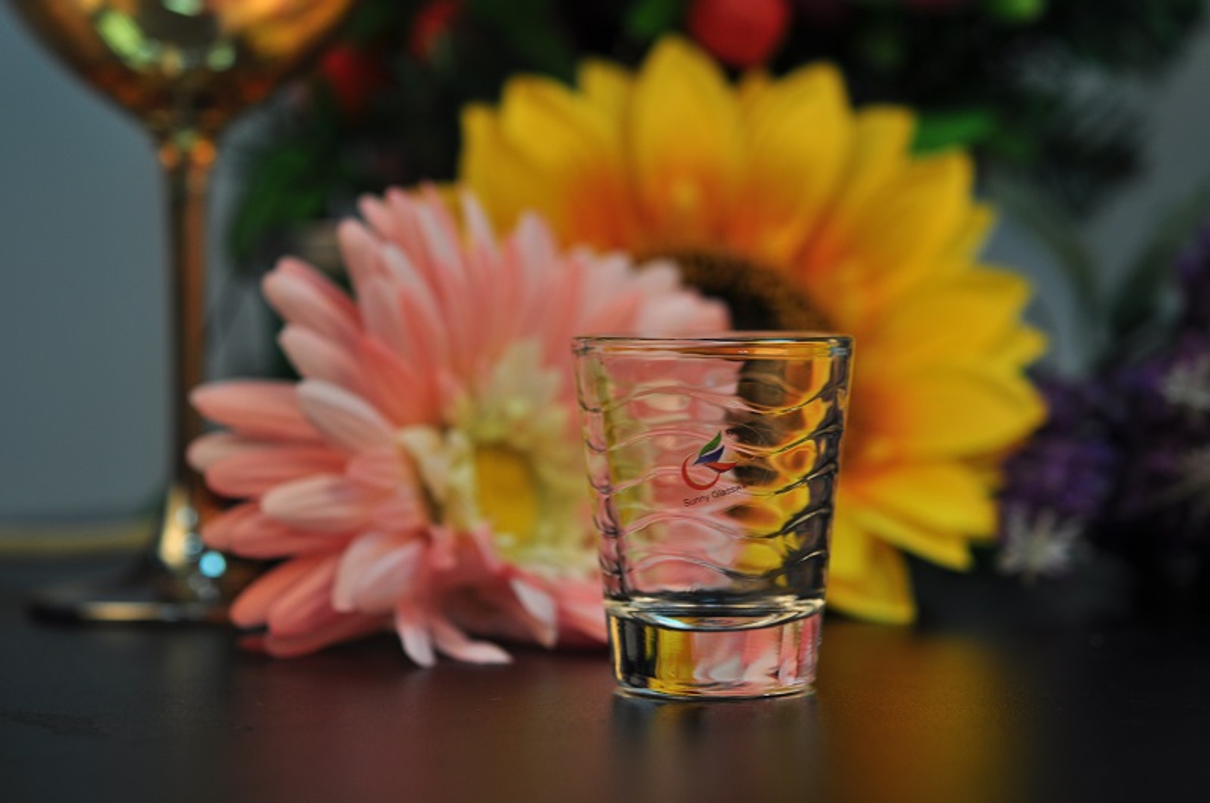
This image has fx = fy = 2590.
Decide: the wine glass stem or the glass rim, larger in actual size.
The wine glass stem.

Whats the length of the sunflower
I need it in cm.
12.5 cm.

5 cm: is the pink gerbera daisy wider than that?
Yes.

